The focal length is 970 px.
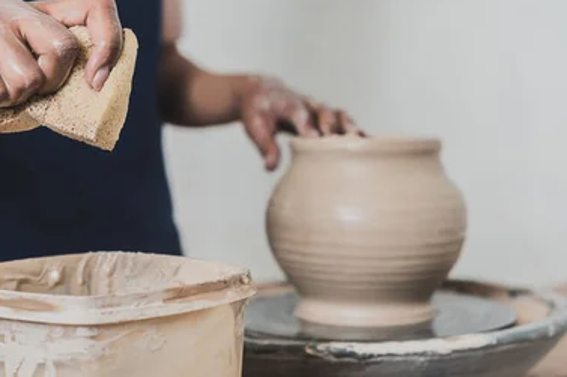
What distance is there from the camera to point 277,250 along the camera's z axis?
1.04 meters

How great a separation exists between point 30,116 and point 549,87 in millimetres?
1342

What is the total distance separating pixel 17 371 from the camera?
1.94ft

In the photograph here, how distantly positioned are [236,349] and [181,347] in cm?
6

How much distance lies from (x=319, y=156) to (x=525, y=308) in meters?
0.29

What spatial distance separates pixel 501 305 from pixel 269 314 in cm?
26

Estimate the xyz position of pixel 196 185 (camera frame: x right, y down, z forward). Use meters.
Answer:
(-0.19, -0.01, 2.11)

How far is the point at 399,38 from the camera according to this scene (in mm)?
1924

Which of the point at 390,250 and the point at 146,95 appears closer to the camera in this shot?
the point at 390,250

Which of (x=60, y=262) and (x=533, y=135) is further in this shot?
(x=533, y=135)

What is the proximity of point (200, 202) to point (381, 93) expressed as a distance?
47cm

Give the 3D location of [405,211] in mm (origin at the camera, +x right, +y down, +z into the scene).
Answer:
(123, 23, 980)

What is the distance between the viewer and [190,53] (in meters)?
2.09

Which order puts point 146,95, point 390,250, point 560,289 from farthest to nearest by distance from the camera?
1. point 560,289
2. point 146,95
3. point 390,250

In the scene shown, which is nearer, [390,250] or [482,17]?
[390,250]

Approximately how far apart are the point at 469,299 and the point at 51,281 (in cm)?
56

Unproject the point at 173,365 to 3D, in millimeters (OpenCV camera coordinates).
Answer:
(-69, 111, 606)

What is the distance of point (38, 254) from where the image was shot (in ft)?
3.42

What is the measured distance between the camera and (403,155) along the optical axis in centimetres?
100

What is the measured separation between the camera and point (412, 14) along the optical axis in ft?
6.26

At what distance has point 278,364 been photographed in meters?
0.85

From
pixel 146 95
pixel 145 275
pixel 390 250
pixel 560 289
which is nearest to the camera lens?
pixel 145 275

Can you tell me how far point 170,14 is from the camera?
1.31 meters
